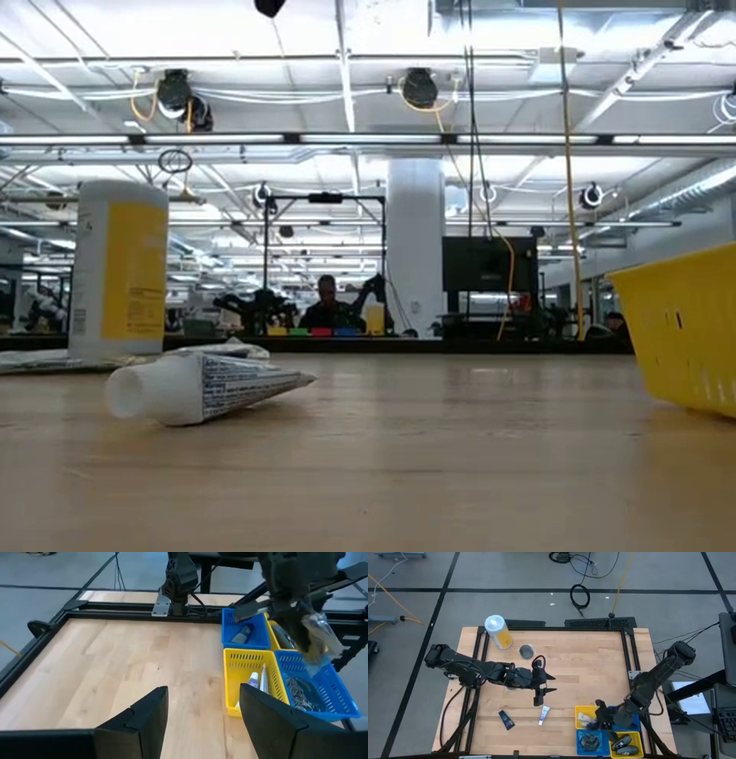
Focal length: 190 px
Are my finger tips less than 600 mm off from the bag at column 319, row 638?
Answer:
yes
Are my finger tips less than 1000 mm off from the blue bin at column 322, row 695?
Answer:
yes
